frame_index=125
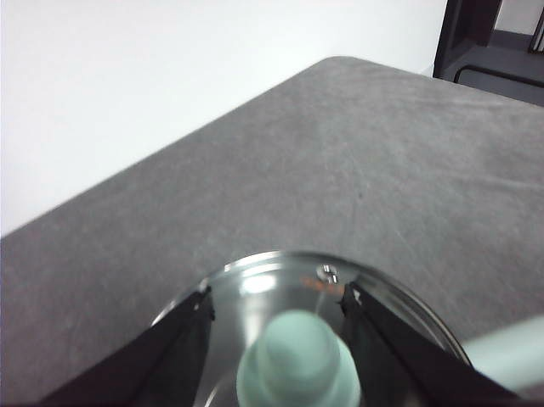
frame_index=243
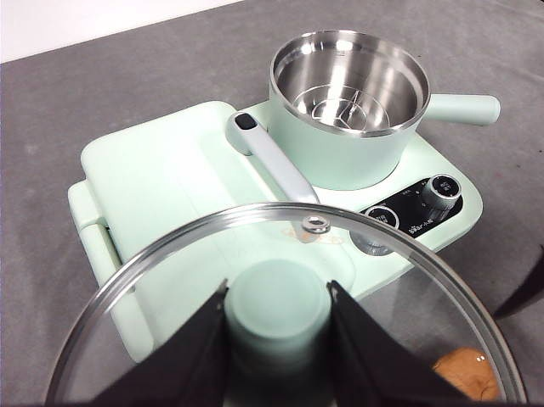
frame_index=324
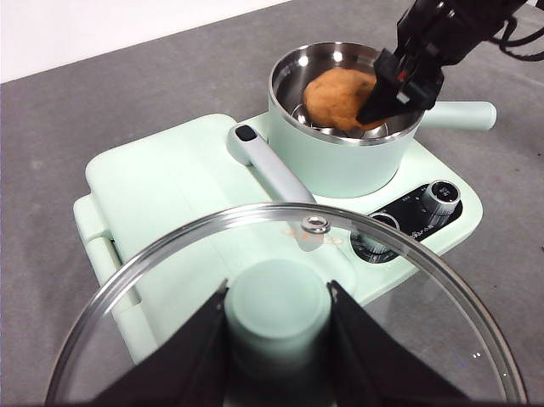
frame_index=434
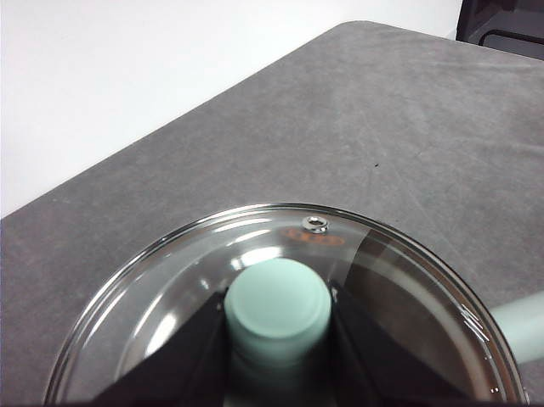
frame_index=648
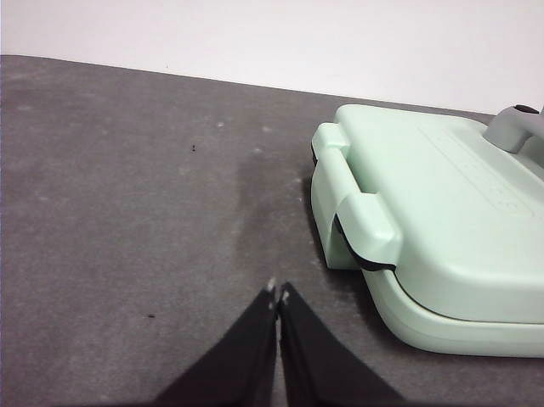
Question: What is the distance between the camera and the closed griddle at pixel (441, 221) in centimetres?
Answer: 22.8

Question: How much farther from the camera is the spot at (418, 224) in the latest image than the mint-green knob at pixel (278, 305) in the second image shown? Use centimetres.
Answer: 12.0

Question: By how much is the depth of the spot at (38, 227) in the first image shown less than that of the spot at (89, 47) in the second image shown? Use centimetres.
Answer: 15.6

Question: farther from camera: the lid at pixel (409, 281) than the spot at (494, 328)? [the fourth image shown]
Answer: Yep.

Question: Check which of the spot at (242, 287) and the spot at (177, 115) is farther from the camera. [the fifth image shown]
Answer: spot at (177, 115)

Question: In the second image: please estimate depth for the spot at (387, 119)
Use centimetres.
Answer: 43.4

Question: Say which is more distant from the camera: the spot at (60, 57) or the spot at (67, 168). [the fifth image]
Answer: spot at (60, 57)

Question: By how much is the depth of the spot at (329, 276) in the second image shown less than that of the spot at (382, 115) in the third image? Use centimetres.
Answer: 19.1

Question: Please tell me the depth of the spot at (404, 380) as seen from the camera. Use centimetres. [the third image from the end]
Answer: 7.1

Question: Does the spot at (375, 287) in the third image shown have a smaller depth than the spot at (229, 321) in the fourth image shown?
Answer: Nope.

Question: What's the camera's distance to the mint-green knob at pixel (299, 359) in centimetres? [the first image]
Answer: 13.7

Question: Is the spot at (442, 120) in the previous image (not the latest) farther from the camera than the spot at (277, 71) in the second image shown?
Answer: Yep.

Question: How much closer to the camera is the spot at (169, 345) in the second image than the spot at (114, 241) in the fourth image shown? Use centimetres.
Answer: 31.8

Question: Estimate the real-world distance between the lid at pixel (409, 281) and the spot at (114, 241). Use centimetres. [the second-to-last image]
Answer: 32.8

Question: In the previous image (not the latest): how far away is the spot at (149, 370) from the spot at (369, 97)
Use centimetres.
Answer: 55.0

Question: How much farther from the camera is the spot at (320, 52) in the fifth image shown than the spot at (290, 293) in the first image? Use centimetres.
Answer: 44.2

